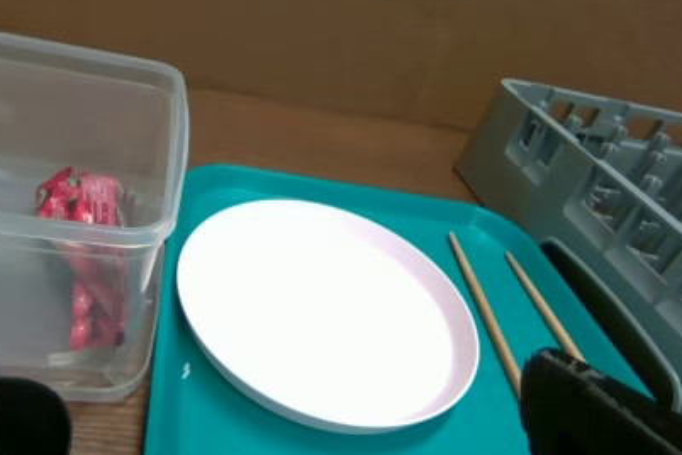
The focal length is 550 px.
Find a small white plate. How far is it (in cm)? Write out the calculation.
Pixel: (329, 314)
Endpoints: (183, 247), (466, 388)
Apparent span = sqrt((466 - 183)**2 + (388 - 247)**2) = 316 px
True span ~ 18.0 cm
Distance from the camera = focal length * true span / apparent span = 550 * 18.0 / 316 = 31.3 cm
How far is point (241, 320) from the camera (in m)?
0.32
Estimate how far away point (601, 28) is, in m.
0.63
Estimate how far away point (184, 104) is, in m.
0.32
